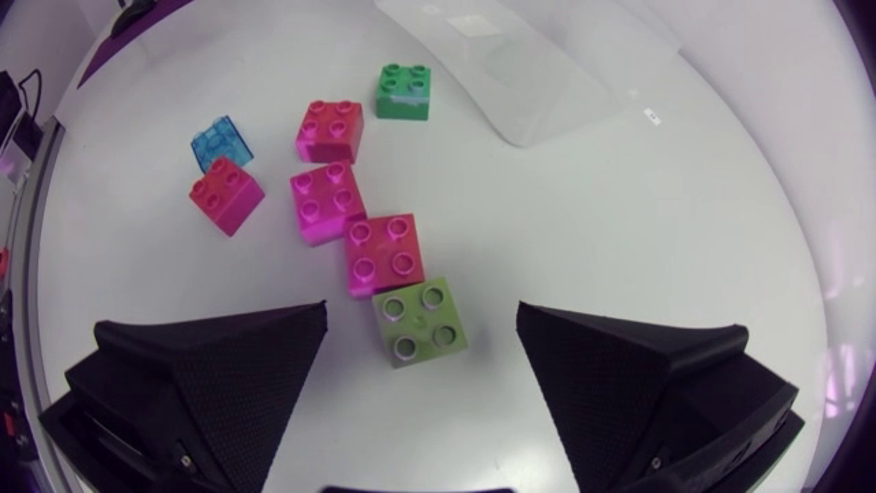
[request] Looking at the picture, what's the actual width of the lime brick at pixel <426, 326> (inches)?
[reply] approximately 1.2 in
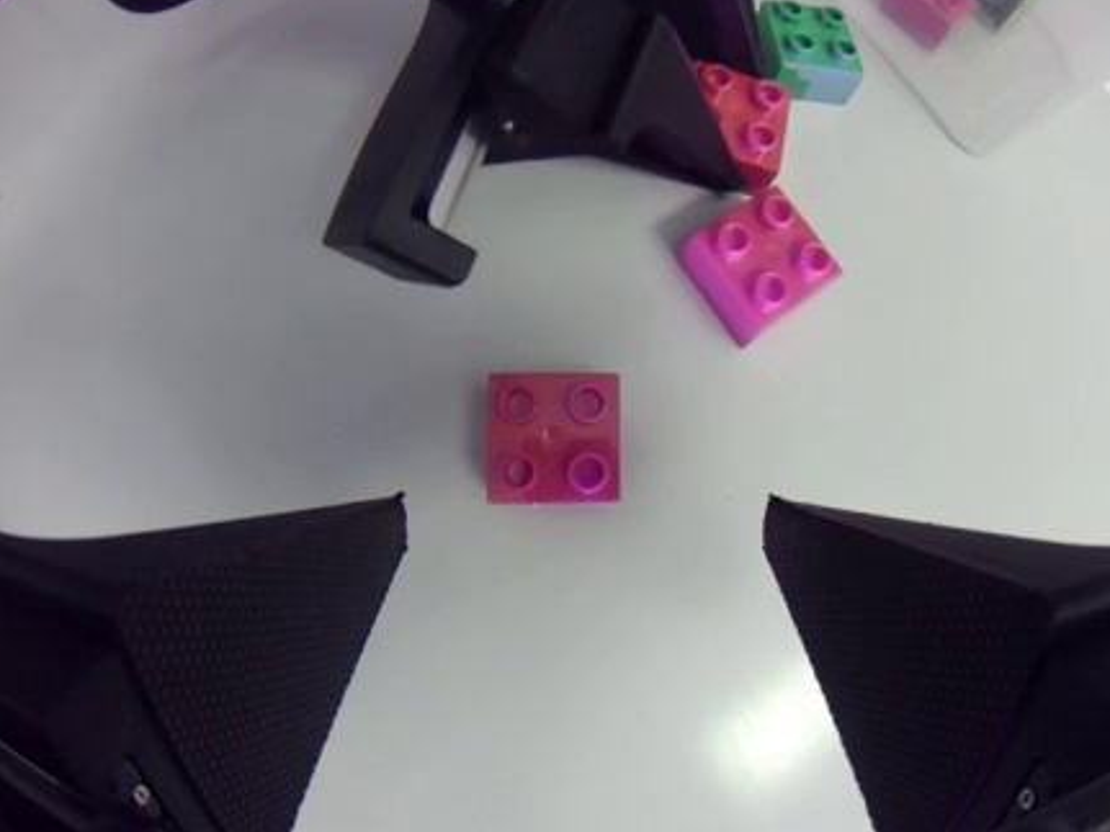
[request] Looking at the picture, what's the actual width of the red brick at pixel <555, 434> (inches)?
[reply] approximately 1.3 in
